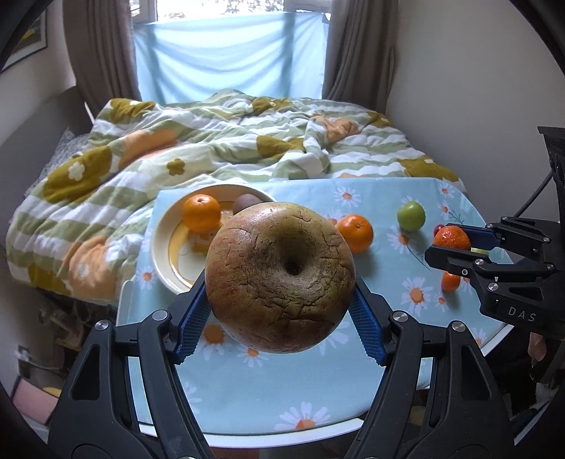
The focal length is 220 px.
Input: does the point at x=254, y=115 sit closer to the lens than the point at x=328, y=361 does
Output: No.
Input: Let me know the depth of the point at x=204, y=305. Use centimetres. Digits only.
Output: 9
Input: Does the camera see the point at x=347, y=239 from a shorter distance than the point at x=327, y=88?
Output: Yes.
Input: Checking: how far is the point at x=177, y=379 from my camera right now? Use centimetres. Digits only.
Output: 5
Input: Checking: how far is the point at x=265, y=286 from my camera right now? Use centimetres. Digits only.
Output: 7
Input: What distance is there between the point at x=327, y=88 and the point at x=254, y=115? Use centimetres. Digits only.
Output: 65
